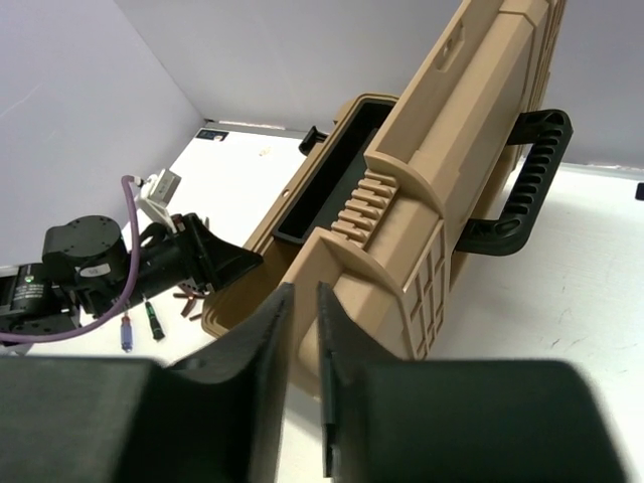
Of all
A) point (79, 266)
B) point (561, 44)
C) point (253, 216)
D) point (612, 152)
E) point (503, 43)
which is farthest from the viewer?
point (253, 216)

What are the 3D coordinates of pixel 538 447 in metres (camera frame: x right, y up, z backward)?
(0.016, -0.015, -0.029)

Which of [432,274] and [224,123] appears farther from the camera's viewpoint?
[224,123]

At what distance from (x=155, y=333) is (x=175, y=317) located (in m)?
0.05

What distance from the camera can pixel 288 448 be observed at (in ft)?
1.82

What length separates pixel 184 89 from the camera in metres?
1.04

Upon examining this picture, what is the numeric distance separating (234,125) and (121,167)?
0.995 ft

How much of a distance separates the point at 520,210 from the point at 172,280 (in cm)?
36.1

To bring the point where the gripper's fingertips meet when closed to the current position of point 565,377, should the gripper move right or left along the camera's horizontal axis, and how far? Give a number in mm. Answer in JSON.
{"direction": "right", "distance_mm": 27}

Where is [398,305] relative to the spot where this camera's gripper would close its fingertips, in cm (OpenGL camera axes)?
(4.8, -1.5, -6.5)

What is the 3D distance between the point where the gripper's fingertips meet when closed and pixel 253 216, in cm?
70.0

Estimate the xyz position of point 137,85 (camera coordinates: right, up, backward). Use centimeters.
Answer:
(-45.2, 39.7, -95.4)

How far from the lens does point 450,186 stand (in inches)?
8.91

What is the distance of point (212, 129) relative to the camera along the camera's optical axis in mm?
1067

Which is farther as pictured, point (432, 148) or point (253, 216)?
point (253, 216)

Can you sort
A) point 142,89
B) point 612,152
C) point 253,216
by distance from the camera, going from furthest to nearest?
point 142,89 → point 253,216 → point 612,152

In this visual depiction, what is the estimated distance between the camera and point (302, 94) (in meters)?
0.84

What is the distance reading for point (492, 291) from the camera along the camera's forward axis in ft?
1.89

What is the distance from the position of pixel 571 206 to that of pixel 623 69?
0.19m

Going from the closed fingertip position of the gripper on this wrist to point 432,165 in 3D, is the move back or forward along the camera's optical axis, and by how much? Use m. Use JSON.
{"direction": "forward", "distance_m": 0.073}

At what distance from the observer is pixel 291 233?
56.7 centimetres

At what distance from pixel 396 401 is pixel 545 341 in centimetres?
57.0

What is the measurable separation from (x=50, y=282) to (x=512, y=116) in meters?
0.46

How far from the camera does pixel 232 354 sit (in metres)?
0.08

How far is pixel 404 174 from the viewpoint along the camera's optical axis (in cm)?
21.0

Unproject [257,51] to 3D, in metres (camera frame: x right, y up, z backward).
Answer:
(-0.133, 0.399, -0.799)

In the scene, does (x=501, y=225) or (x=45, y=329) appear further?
(x=45, y=329)
